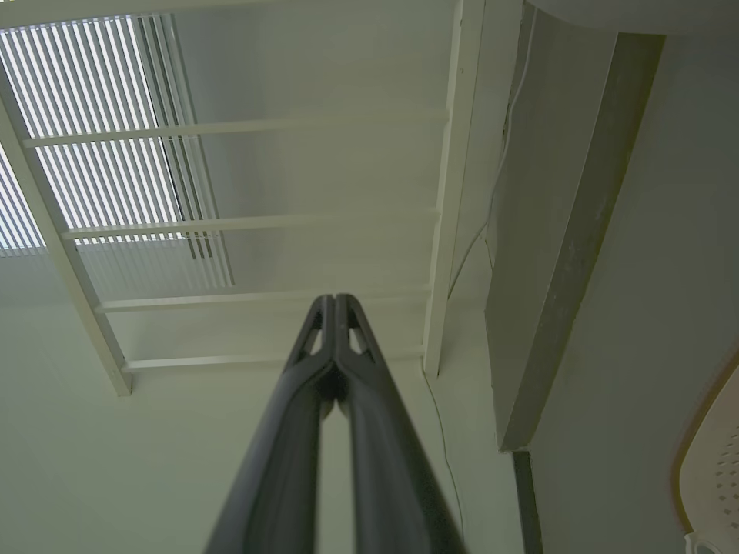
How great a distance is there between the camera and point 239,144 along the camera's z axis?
83.8 centimetres

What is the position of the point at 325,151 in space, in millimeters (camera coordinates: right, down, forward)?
(-104, -297, 883)

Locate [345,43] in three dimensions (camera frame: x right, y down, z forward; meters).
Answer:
(-0.049, -0.481, 0.767)

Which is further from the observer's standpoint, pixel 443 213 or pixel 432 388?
pixel 432 388

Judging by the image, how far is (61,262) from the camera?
0.743 meters

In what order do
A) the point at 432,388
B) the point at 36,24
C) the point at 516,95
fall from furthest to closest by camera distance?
the point at 432,388
the point at 516,95
the point at 36,24

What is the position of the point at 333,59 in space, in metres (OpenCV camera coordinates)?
(-0.074, -0.457, 0.780)

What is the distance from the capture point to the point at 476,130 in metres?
0.902

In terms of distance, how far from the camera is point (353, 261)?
1072 millimetres

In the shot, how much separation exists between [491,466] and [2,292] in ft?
4.885

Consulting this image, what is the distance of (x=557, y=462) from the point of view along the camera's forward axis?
89.9cm

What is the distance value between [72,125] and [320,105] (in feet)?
1.690

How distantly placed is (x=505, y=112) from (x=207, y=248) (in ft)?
2.602

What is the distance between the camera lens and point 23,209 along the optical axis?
91.9cm

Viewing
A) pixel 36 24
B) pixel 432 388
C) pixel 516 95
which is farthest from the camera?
pixel 432 388

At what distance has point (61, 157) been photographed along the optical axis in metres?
0.703

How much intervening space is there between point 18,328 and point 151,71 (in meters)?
0.857

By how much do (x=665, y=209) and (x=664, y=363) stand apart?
8.90 inches

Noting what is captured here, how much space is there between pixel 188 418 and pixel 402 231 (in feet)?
2.511

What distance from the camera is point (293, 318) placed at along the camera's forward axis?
41.07 inches

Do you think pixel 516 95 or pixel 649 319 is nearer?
pixel 649 319

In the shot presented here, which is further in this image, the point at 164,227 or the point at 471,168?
the point at 471,168

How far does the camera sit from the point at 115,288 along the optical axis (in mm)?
955
